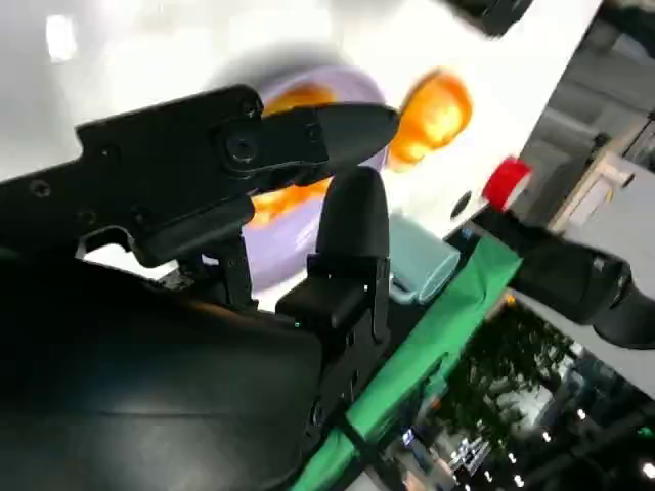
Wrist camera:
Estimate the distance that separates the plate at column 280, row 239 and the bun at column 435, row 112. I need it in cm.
18.4
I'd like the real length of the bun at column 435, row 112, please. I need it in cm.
10.2
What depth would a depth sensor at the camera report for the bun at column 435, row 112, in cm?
36.7
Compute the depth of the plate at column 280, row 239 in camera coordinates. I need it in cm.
35.3
